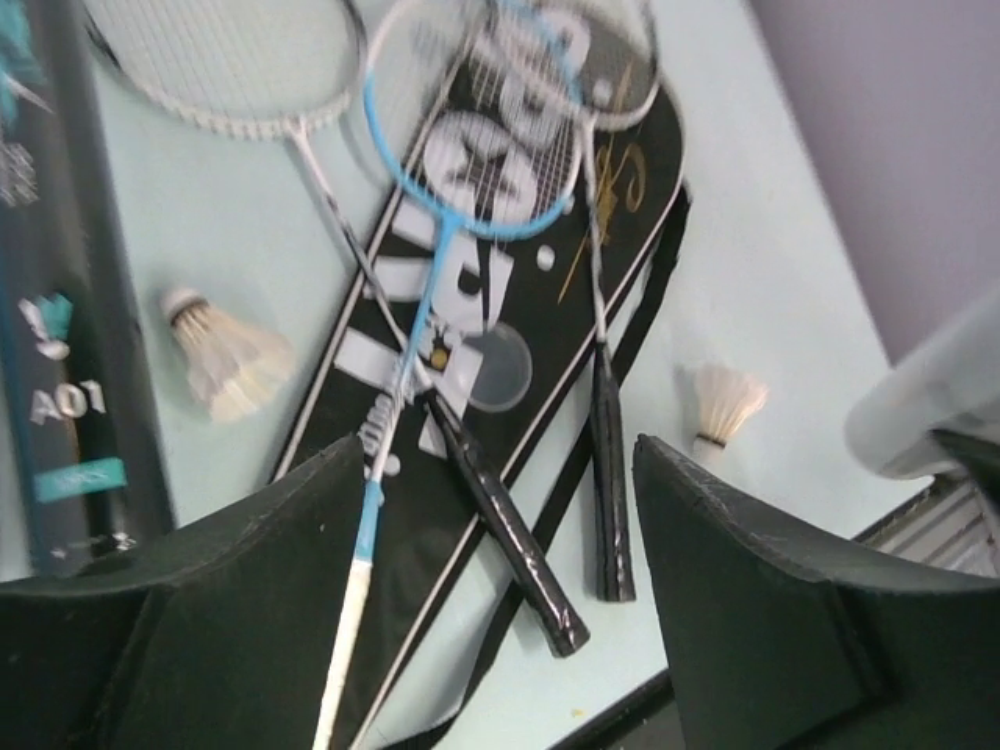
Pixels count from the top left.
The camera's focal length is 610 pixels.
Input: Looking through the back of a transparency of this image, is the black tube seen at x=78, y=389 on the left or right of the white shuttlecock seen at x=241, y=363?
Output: right
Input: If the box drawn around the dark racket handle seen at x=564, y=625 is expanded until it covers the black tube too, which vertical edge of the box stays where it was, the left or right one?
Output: right
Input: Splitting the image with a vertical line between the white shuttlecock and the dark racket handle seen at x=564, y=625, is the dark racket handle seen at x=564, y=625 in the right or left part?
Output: right
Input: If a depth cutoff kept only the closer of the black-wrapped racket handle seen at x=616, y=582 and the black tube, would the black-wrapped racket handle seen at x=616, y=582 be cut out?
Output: yes
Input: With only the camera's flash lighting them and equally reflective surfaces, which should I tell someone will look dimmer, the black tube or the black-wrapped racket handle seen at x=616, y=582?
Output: the black-wrapped racket handle
